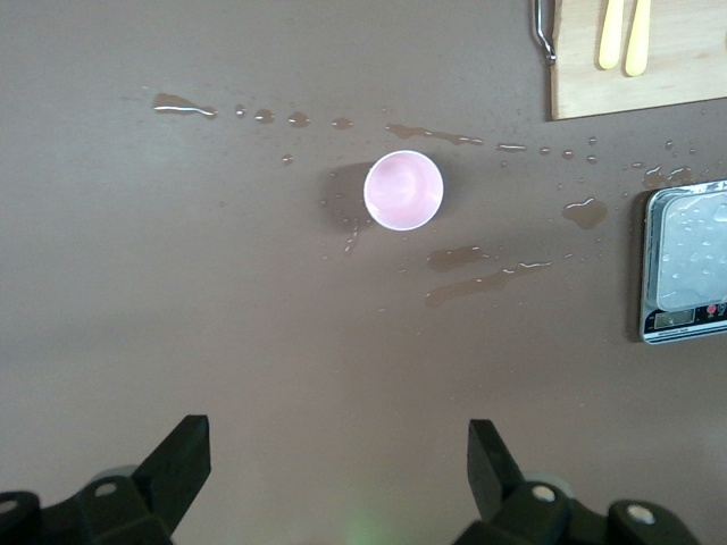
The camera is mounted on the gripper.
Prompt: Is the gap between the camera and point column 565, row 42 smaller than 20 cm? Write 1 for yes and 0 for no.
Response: 0

